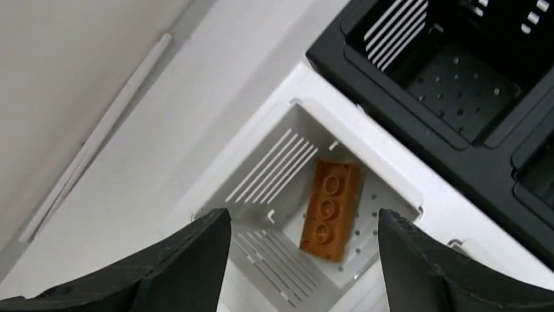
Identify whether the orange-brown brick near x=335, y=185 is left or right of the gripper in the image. right
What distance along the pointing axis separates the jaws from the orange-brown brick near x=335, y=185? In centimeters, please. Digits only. 8.1
